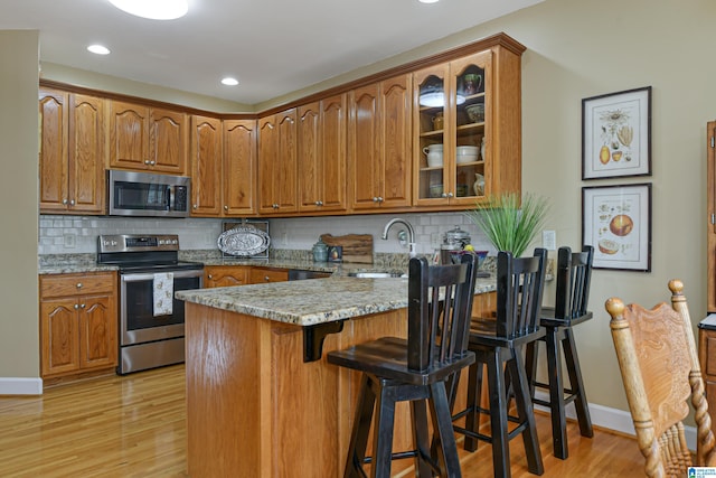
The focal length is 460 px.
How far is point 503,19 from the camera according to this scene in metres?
3.13

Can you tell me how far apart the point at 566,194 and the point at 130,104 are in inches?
144

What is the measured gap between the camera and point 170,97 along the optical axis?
4672 millimetres

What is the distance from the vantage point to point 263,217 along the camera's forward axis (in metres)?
5.00

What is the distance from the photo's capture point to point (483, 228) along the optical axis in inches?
114

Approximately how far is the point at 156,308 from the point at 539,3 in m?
3.67

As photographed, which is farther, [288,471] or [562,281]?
[562,281]

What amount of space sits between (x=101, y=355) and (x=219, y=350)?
240cm

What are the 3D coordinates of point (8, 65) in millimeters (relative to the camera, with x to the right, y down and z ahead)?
(-2496, -1238, 3295)

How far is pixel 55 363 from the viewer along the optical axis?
135 inches

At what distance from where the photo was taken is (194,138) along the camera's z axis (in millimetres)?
4527

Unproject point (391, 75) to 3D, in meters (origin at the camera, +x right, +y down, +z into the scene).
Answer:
(0.25, -1.22, 3.45)

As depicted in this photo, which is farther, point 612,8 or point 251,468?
point 612,8

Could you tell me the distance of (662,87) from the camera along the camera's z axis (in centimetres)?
247

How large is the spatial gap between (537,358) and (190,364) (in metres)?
1.98

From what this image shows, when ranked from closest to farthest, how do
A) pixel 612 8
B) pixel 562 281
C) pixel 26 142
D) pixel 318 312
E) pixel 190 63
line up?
pixel 318 312 < pixel 562 281 < pixel 612 8 < pixel 26 142 < pixel 190 63

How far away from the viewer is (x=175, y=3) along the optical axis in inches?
106

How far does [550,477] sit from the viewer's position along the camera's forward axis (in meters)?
2.11

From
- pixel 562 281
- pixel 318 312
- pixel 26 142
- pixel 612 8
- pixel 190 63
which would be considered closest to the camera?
pixel 318 312

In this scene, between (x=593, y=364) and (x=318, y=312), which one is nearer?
(x=318, y=312)

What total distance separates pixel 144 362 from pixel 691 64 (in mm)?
4258

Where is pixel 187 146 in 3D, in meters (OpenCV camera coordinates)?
(-1.65, -0.90, 4.48)

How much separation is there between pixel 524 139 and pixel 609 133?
518mm
